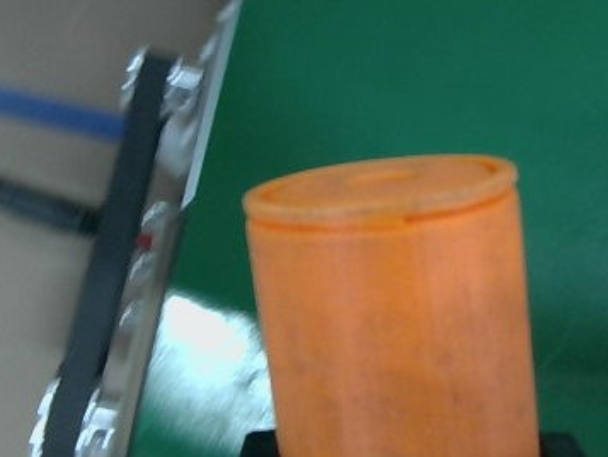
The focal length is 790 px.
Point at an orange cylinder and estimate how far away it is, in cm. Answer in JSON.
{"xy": [389, 260], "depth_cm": 11.4}
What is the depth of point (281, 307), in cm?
12.4
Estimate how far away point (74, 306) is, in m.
0.290
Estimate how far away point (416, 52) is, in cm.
22.9
